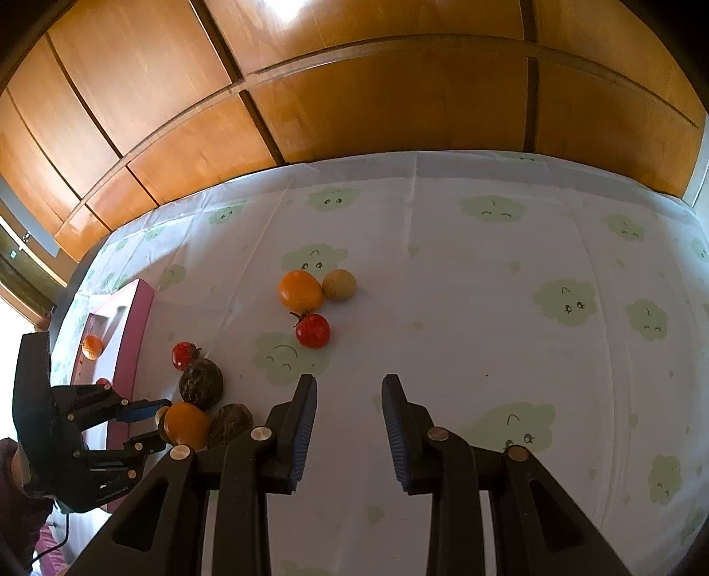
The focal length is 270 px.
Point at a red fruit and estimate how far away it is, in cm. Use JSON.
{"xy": [185, 352], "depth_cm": 21.4}
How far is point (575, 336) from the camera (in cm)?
15.5
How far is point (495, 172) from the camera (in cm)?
25.7
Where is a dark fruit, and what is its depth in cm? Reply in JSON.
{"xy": [203, 380], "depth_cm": 19.1}
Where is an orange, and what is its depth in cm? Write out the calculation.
Pixel: (299, 289)
Opposite edges: (280, 298), (320, 285)
Size in the image = √((320 − 280)² + (298 − 285)²) = 42 px
Actual size ≈ 3.4 cm
Distance = focal length × actual size / size in the image = 270 × 3.4 / 42 = 21.9 cm
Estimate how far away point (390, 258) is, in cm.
23.2
